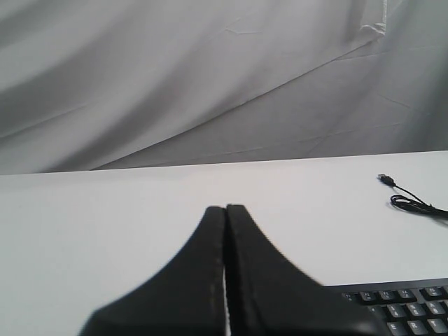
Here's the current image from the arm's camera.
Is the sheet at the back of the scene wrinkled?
Yes, the sheet at the back has visible folds and creases.
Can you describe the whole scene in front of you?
You are looking across a mostly empty white surface with a pale, wrinkled sheet hanging behind it. Some dark items sit toward the right side, and a dark, blurry pointed shape rises from the bottom of the view near the middle.
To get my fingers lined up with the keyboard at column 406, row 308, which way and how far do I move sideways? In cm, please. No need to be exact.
right by 12 cm
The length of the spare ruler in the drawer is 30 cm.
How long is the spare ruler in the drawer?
30 cm
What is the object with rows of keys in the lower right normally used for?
Typing on a computer
